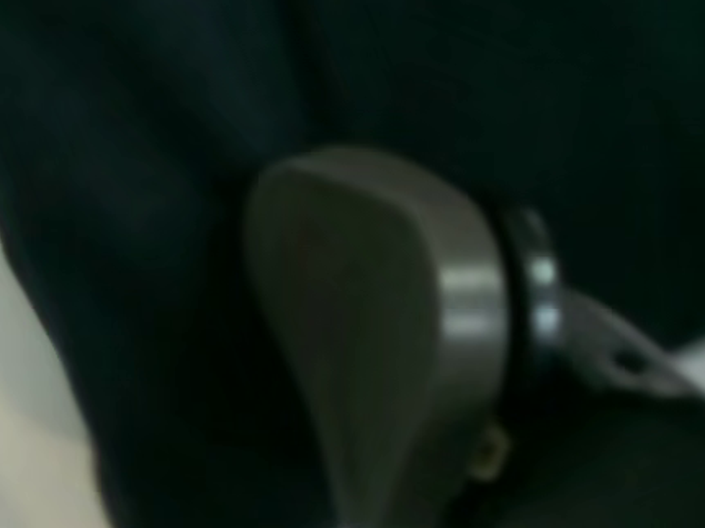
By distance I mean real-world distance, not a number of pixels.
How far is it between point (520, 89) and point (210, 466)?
0.264 feet

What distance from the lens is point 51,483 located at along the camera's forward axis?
0.149 meters

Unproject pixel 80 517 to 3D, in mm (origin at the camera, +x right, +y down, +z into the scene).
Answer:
(-47, 45, 150)

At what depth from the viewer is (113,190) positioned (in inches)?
4.97

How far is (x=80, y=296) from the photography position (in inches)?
4.94

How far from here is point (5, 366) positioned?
0.483 feet

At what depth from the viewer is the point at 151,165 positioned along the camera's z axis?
12.8cm

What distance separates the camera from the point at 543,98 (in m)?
0.160

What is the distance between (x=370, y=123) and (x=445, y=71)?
1.5 centimetres

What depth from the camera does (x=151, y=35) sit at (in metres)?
0.127

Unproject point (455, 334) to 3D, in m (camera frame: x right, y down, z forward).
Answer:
(0.008, 0.006, 0.080)

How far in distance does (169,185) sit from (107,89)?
17mm

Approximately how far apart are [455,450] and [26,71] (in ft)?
0.263

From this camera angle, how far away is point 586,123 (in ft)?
0.533

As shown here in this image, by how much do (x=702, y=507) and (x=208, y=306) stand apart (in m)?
0.076

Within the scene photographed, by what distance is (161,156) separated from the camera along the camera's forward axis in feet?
0.421

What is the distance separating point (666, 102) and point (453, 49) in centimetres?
3.7

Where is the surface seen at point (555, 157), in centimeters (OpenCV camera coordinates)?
(3.2, -1.8, 16.1)
